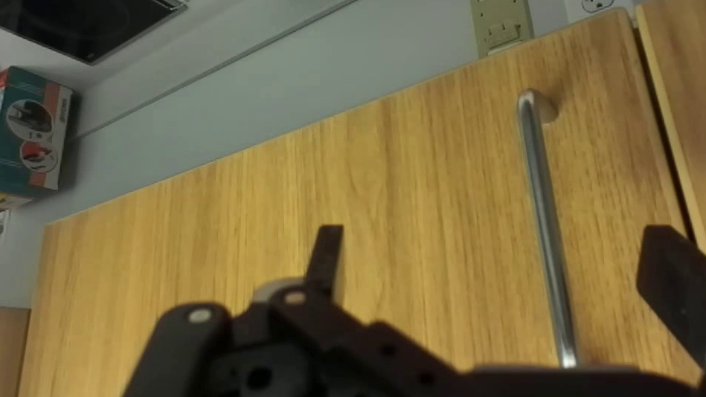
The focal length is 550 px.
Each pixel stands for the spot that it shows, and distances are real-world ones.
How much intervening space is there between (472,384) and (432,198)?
0.538 feet

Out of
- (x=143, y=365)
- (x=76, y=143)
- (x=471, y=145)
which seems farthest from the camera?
(x=76, y=143)

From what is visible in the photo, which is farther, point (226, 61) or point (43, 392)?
point (226, 61)

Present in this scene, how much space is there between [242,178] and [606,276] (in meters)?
0.206

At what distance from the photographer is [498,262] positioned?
22.1cm

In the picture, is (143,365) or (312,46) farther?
(312,46)

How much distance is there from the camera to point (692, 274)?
128 millimetres

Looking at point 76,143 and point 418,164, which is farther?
point 76,143

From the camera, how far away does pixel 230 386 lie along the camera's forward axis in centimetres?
11.5

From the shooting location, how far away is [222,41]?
987 mm

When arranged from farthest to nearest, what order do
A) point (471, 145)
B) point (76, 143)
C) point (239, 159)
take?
point (76, 143)
point (239, 159)
point (471, 145)

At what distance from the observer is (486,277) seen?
0.222m

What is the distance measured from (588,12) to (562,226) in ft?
1.572

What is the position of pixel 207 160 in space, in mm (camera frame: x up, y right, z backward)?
(67, -250, -953)

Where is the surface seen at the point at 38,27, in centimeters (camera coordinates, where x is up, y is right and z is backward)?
(31.7, -58.0, -102.9)

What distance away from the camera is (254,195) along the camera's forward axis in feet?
1.031

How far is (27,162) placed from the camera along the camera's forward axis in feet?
3.681

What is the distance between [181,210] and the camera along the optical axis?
350mm

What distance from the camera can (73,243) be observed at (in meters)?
0.420

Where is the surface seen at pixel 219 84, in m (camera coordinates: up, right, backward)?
(0.203, -0.237, -0.976)

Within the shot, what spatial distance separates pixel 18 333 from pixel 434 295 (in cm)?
34.7

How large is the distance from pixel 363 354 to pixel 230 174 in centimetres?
25.4

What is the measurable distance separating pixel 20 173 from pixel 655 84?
118.9cm
